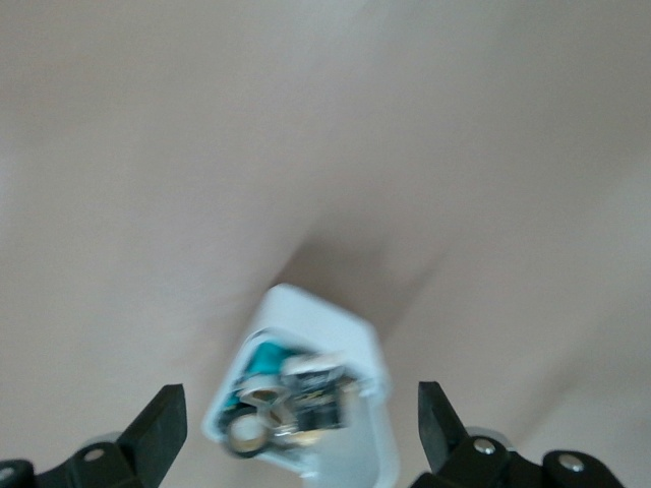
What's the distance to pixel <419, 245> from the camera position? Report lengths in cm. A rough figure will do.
47 centimetres
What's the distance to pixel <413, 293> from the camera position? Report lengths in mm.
493 millimetres
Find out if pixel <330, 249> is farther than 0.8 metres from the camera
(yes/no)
no
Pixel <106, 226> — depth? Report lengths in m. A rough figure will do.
0.45 metres
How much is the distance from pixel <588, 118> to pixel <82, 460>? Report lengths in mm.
519 millimetres
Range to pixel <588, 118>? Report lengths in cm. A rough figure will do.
43 centimetres
